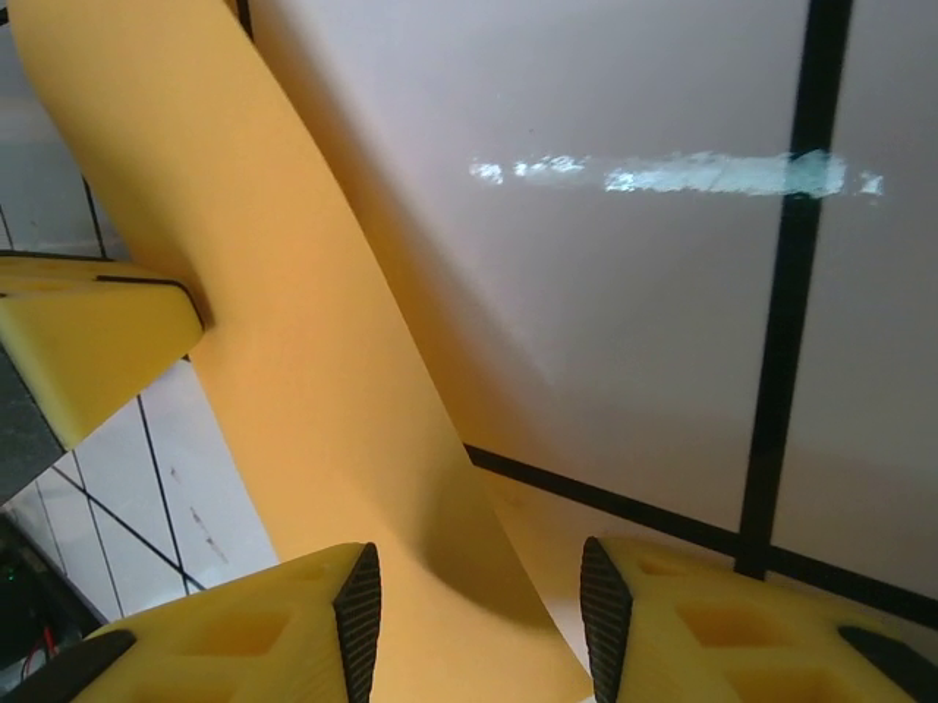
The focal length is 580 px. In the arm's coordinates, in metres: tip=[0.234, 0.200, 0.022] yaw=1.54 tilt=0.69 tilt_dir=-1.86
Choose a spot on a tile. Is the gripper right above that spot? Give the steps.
Tile: pixel (223, 538)
Where the gripper would land: (527, 533)
Error right in the image ≈ -0.120 m
Error up in the image ≈ -0.052 m
Image right, in the arm's axes = (cos(yaw), sin(yaw)) = (cos(1.54), sin(1.54)) = (0.031, 1.000)
Image up, in the arm's axes = (-sin(yaw), cos(yaw)) = (-1.000, 0.031)
Move = error right × image right + error up × image up = -0.120 × (0.031, 1.000) + (-0.052) × (-1.000, 0.031) = (0.048, -0.122) m
New position = tip + move = (0.234, 0.200) + (0.048, -0.122) = (0.282, 0.078) m
Distance to move = √(0.048² + (-0.122)²) = 0.131 m
Lined up (within 0.02 m)? 0.131 ≥ 0.02, so no
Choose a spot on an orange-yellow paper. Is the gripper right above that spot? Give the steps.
Orange-yellow paper: pixel (216, 186)
Where the gripper would land: (527, 533)
Error right in the image ≈ -0.080 m
Error up in the image ≈ 0.061 m
Image right, in the arm's axes = (cos(yaw), sin(yaw)) = (cos(1.54), sin(1.54)) = (0.031, 1.000)
Image up, in the arm's axes = (-sin(yaw), cos(yaw)) = (-1.000, 0.031)
Move = error right × image right + error up × image up = -0.080 × (0.031, 1.000) + 0.061 × (-1.000, 0.031) = (-0.063, -0.078) m
New position = tip + move = (0.234, 0.200) + (-0.063, -0.078) = (0.171, 0.122) m
Distance to move = √((-0.063)² + (-0.078)²) = 0.100 m
Lined up (within 0.02 m)? 0.100 ≥ 0.02, so no
